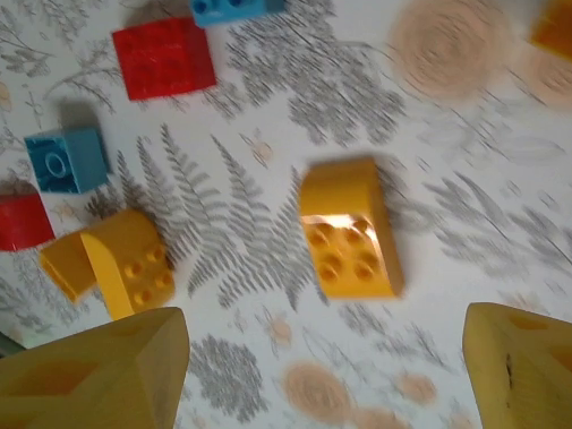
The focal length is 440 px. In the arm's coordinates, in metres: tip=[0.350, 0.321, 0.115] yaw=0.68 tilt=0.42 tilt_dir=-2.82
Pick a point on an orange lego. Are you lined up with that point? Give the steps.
Orange lego: at (348, 228)
Going straight down, the gripper lands at: (415, 178)
Gap right in the picture ≈ -0.022 m
Gap up in the picture ≈ -0.017 m
Picture right, in the arm's axes = (cos(yaw), sin(yaw)) = (cos(0.68), sin(0.68)) = (0.778, 0.629)
Picture up, in the arm's axes = (-sin(yaw), cos(yaw)) = (-0.629, 0.778)
Move = gap right * picture right + gap up * picture up = -0.022 * (0.778, 0.629) + (-0.017) * (-0.629, 0.778) = (-0.006, -0.027) m
Target = tip + move = (0.350, 0.321) + (-0.006, -0.027) = (0.344, 0.294) m
Length of the move = sqrt((-0.006)^2 + (-0.027)^2) = 0.028 m
Lined up (within 0.02 m)? 0.028 >= 0.02, so no
